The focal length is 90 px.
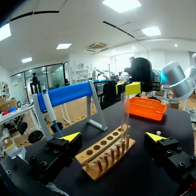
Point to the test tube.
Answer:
[124, 116]

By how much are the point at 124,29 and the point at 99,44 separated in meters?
1.674

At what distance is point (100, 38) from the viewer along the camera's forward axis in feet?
9.668

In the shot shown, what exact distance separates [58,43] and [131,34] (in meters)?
2.826

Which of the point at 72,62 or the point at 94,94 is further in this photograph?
the point at 72,62

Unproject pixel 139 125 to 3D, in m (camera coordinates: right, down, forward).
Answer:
(0.233, 0.160, 0.441)

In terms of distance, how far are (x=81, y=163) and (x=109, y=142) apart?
0.114 m

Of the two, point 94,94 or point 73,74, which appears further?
point 73,74

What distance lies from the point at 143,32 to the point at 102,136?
3.479 metres

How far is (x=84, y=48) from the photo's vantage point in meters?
3.951

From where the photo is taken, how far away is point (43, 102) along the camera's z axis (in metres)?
0.288

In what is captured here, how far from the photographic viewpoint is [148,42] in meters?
2.872

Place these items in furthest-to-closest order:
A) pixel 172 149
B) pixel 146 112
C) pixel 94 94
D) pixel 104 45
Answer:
pixel 104 45 → pixel 146 112 → pixel 94 94 → pixel 172 149

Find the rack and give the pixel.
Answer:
[96, 161]

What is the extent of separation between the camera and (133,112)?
565mm

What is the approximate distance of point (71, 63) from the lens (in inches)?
175.70

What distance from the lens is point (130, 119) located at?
20.52 inches

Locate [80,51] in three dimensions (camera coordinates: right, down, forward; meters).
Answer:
(-1.102, -2.627, 4.393)

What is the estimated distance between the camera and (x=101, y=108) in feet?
5.090
